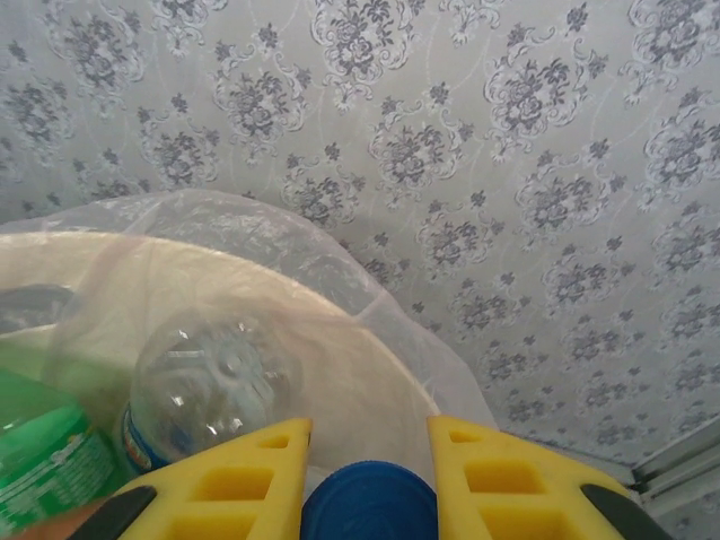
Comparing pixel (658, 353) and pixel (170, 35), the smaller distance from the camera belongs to pixel (170, 35).
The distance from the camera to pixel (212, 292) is 19.7cm.
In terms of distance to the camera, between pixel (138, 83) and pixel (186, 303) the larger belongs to pixel (138, 83).
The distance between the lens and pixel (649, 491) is 54.0cm.
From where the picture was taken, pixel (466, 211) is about 34.6cm away.
